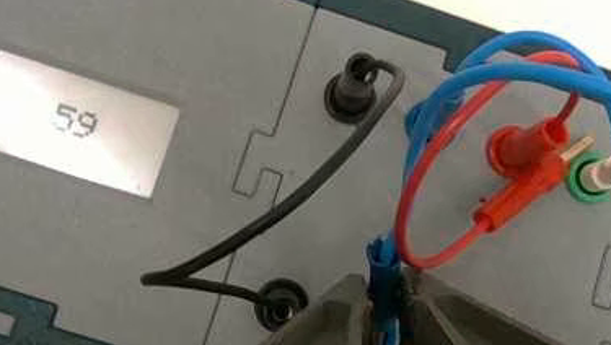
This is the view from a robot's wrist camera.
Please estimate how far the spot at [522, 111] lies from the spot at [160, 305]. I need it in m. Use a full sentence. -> Between the spot at [522, 111] and the spot at [160, 305], the distance is 0.109 metres.
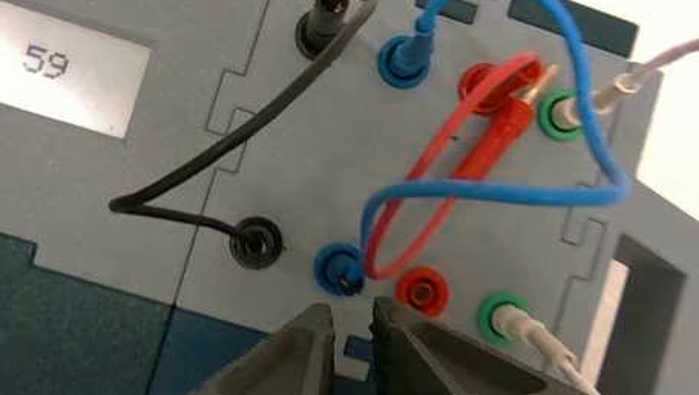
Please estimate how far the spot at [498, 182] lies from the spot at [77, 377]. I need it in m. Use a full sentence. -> Between the spot at [498, 182] and the spot at [77, 377], the distance is 0.122 metres.
